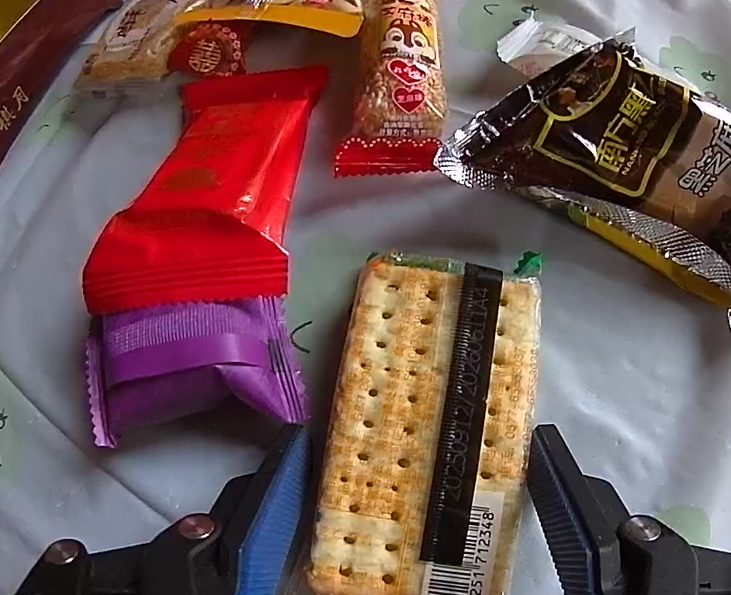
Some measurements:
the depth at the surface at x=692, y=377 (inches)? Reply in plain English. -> The surface at x=692, y=377 sits about 4.6 inches away.
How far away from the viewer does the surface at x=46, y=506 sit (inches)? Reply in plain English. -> About 5.0 inches.
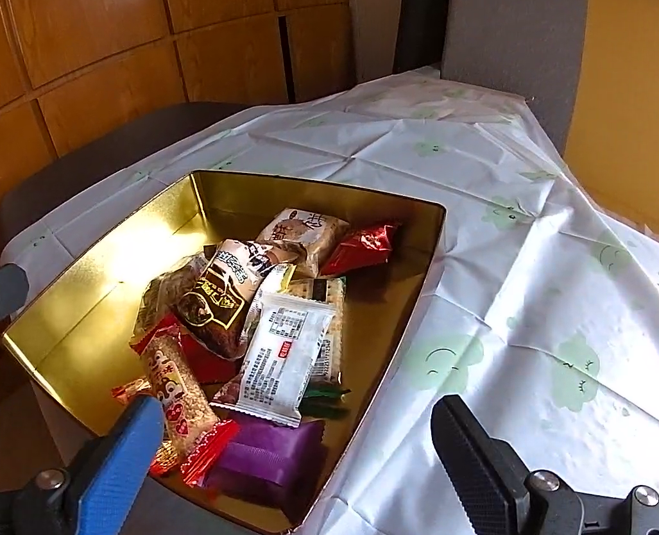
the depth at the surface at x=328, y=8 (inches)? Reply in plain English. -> The surface at x=328, y=8 sits about 47.6 inches away.
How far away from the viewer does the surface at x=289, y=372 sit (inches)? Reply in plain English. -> About 8.5 inches.
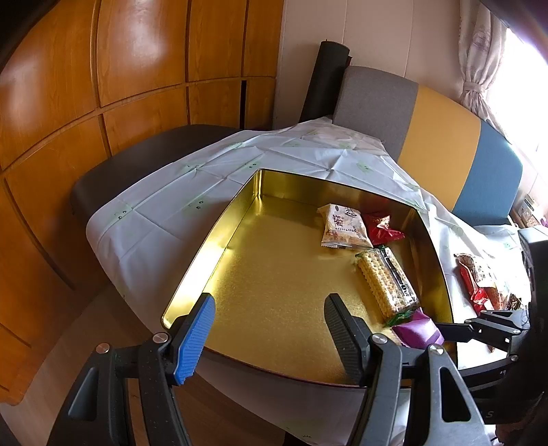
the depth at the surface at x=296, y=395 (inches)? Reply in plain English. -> The surface at x=296, y=395 sits about 6.2 inches away.
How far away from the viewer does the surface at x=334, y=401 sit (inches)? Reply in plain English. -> About 5.9 inches.
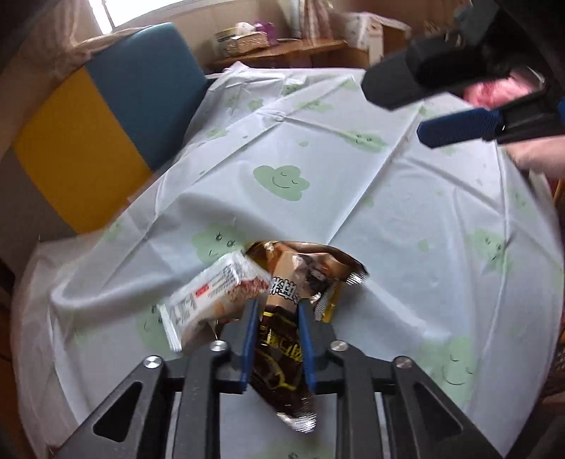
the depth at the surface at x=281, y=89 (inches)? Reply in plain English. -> The surface at x=281, y=89 sits about 17.6 inches away.
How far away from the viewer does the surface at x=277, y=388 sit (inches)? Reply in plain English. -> About 3.8 inches.
